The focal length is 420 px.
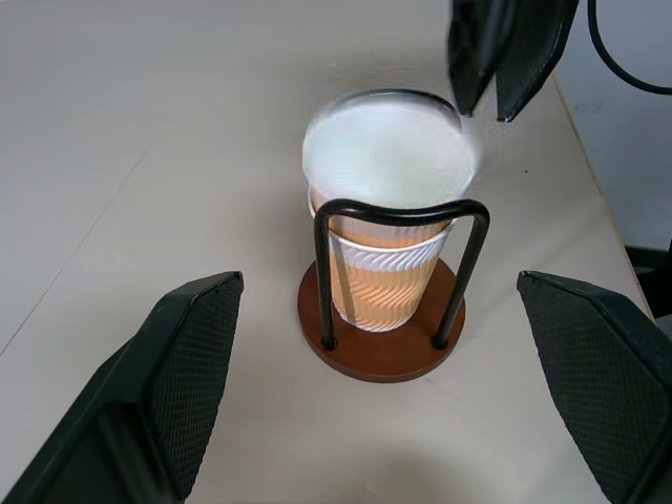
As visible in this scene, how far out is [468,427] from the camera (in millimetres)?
216

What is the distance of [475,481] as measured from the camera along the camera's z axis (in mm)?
199

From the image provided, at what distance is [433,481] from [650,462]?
15.9cm

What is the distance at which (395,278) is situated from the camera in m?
0.192

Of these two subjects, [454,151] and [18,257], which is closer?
[454,151]

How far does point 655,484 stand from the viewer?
0.208 ft

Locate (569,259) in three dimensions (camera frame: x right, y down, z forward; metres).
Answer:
(0.161, 0.005, 0.284)

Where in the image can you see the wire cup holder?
[384, 359]

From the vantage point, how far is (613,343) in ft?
0.226

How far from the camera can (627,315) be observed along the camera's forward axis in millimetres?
71

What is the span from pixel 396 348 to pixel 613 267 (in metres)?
0.167

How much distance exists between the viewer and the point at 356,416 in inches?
8.67

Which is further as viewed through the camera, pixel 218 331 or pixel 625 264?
pixel 625 264

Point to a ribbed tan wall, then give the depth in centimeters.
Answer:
[383, 297], 20.6 centimeters

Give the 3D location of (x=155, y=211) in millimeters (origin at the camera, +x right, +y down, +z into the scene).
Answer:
(-141, -32, 322)

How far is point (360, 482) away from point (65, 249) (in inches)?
10.17

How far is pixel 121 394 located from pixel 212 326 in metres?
0.026

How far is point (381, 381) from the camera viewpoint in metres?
0.230

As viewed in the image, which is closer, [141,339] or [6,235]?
[141,339]
